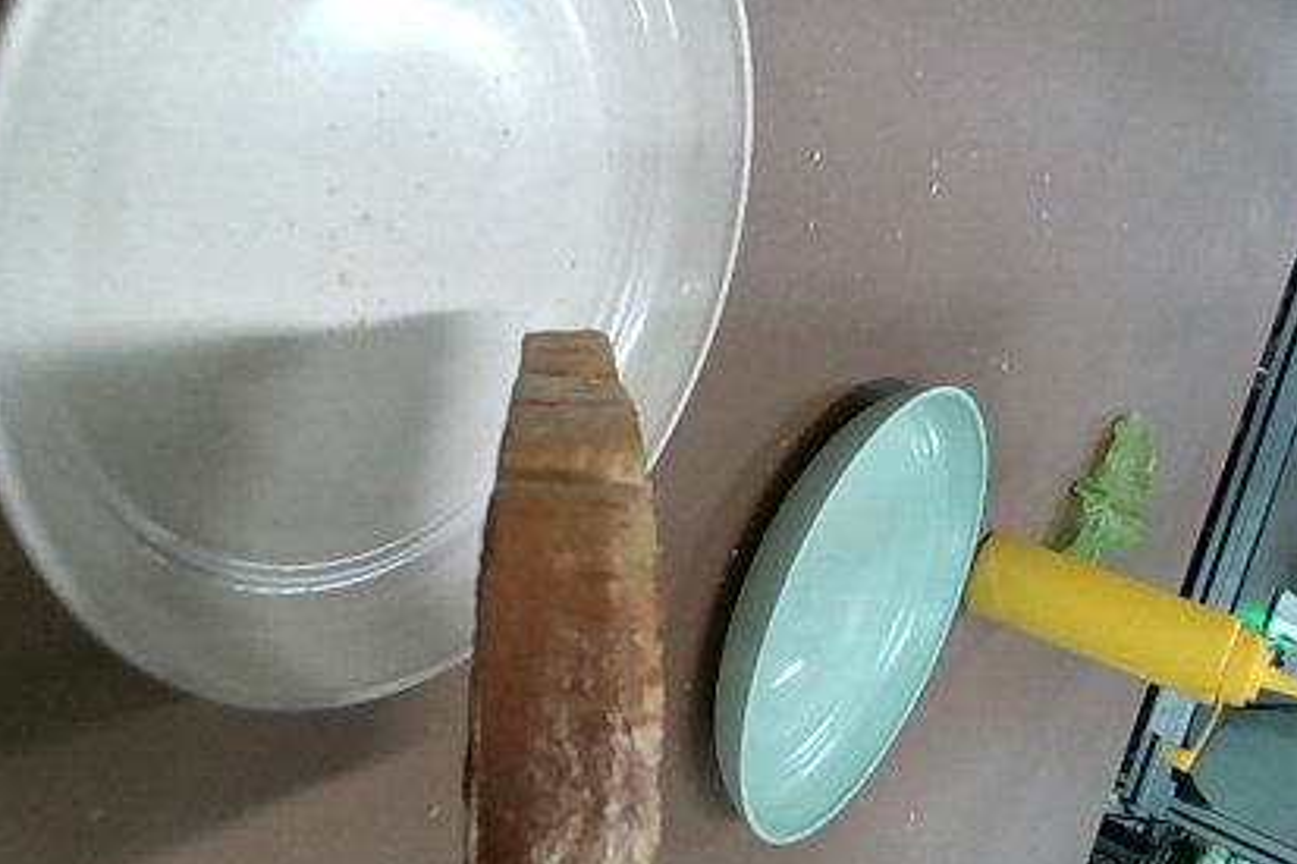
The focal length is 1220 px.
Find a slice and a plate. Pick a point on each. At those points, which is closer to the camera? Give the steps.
Slice: at (566, 664), depth ≈ 11.4 cm
Plate: at (369, 70), depth ≈ 23.7 cm
Comparison: 11.4 < 23.7
Closer to the camera: slice
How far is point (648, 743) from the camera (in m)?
0.12
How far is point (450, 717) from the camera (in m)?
0.34
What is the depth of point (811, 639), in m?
0.52
